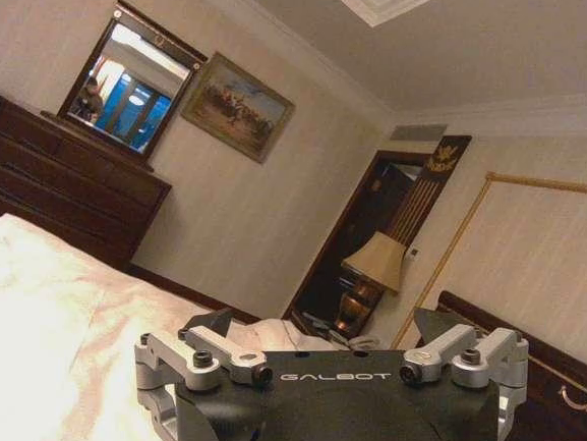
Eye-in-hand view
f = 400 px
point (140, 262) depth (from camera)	334.4 cm.
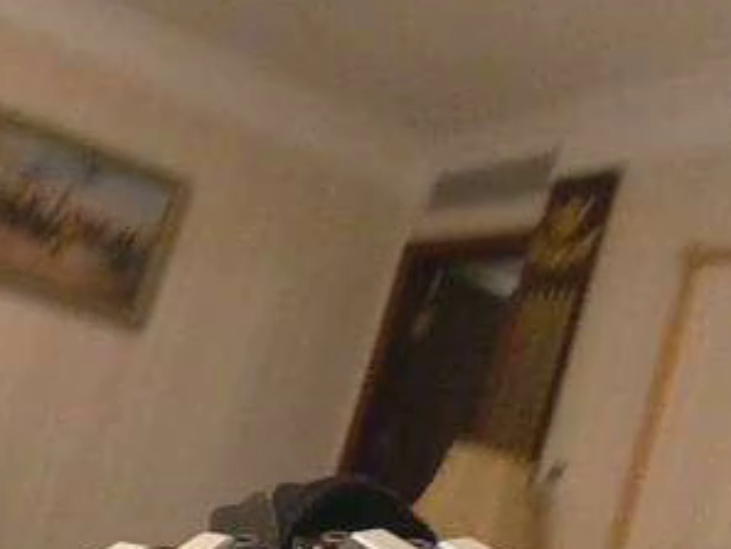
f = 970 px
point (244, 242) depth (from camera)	364.0 cm.
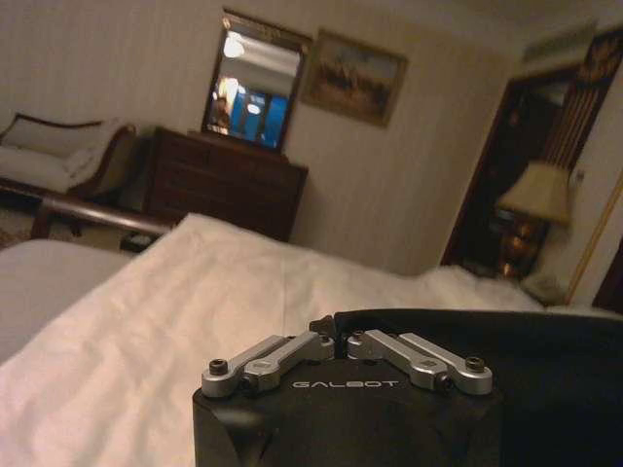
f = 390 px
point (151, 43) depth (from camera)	293.8 cm.
